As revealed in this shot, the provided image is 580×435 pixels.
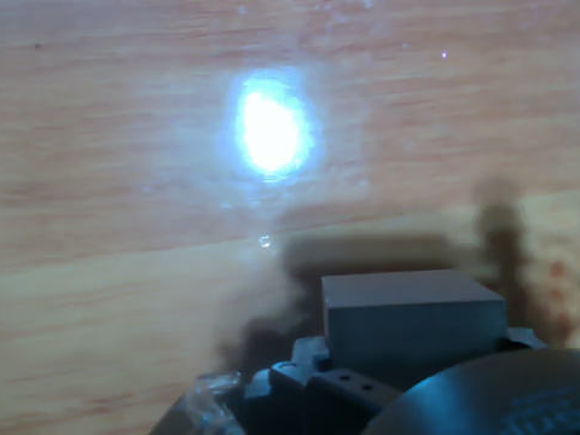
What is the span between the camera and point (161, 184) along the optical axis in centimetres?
31.9

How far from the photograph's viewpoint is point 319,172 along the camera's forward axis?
320 mm

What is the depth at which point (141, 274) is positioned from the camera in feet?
1.056

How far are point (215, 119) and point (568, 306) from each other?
24.0 cm

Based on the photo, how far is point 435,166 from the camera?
1.053ft

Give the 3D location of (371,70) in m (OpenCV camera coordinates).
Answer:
(0.047, -0.085, 0.317)

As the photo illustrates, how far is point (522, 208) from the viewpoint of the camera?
32.4 cm

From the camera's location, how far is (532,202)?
0.323 metres

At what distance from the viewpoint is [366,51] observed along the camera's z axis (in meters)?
0.316

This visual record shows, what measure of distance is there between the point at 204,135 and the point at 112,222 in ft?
0.238

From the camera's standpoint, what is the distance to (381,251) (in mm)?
324

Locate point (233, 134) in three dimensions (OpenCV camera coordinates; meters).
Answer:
(-0.032, -0.048, 0.318)

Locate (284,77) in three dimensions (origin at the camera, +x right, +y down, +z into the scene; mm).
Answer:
(-3, -80, 317)

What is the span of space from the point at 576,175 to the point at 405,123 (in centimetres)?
10.9

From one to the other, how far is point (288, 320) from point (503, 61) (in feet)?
0.652

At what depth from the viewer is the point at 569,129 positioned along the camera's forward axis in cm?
32.1

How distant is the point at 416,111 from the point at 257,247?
0.122m

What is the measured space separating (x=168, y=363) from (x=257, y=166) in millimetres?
127
